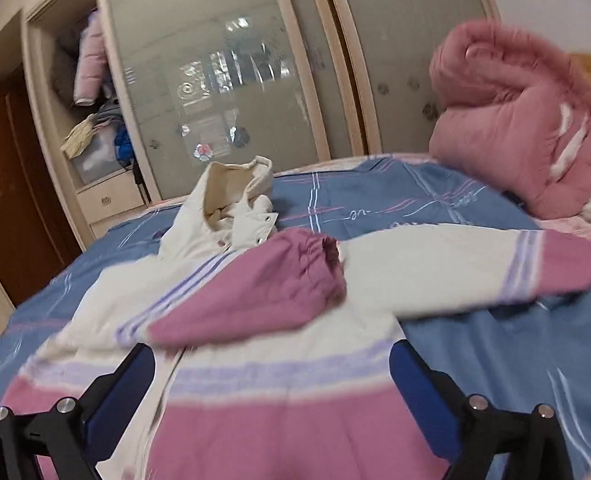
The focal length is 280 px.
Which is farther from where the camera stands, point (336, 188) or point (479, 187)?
point (336, 188)

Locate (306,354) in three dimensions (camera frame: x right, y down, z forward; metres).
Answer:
(0.012, 0.113, 0.262)

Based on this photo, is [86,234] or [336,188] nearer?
[336,188]

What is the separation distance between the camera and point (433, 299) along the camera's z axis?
0.281 meters

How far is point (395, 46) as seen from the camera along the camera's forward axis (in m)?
0.916

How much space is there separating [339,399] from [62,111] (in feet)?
6.034

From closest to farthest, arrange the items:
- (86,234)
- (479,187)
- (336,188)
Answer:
(479,187)
(336,188)
(86,234)

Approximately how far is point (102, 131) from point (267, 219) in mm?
1202

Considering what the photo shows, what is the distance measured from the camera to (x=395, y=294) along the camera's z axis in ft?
0.981

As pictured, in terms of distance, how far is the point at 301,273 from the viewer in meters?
0.327

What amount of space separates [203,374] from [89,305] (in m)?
0.257

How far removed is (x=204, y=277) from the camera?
0.391 meters

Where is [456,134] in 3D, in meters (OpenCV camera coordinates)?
(0.475, -0.315, 0.691)

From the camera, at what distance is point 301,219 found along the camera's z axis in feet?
2.048

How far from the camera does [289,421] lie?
193 millimetres

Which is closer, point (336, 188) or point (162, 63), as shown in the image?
point (336, 188)

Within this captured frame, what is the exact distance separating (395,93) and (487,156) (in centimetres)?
60.5

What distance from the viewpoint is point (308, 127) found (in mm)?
1081

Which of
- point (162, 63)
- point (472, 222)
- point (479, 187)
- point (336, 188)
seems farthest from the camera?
point (162, 63)

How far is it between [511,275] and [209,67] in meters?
1.179

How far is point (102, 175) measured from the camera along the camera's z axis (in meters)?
1.203

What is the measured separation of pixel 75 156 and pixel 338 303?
1.531 metres

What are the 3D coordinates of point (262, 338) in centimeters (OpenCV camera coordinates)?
(-3.6, 10.8, 29.6)
